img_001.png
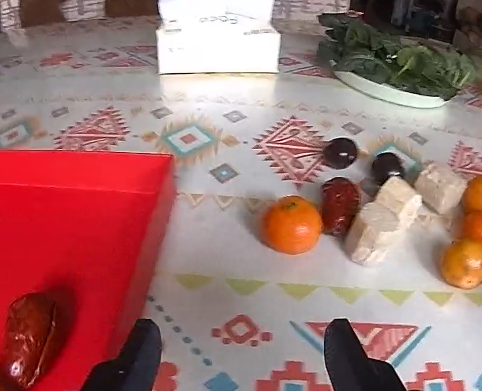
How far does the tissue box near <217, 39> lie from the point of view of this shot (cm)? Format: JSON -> {"answer_cm": 40.4}
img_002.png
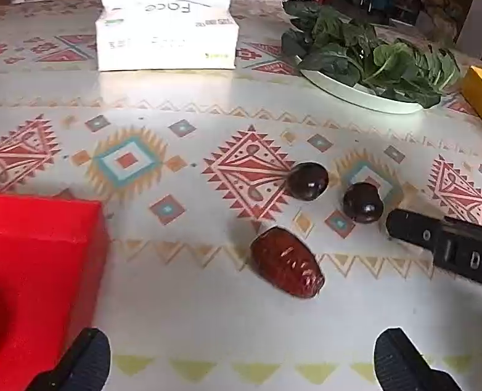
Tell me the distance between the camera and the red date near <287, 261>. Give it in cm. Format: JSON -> {"answer_cm": 19.5}
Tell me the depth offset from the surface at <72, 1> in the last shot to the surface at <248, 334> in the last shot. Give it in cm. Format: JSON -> {"answer_cm": -35.9}
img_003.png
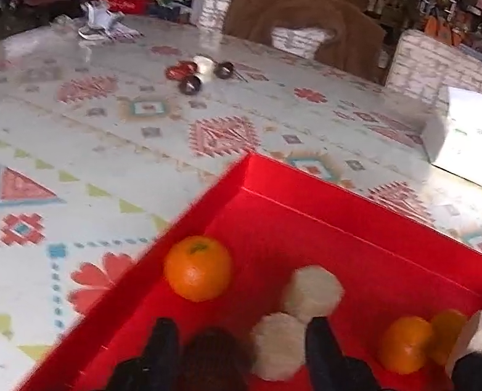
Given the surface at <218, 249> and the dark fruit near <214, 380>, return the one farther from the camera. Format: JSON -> {"answer": "surface at <218, 249>"}
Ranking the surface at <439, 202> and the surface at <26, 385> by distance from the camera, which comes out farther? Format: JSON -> {"answer": "surface at <439, 202>"}
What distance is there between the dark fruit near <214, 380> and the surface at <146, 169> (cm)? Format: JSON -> {"answer_cm": 20.0}
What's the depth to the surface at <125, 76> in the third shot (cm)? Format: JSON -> {"answer_cm": 46.3}
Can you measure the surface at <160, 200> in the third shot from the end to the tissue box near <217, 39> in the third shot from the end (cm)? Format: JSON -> {"answer_cm": 25.9}
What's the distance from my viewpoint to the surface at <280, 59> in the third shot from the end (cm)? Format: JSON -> {"answer_cm": 48.7}
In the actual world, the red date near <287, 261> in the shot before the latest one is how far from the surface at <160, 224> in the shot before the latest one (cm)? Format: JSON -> {"answer_cm": 8.3}
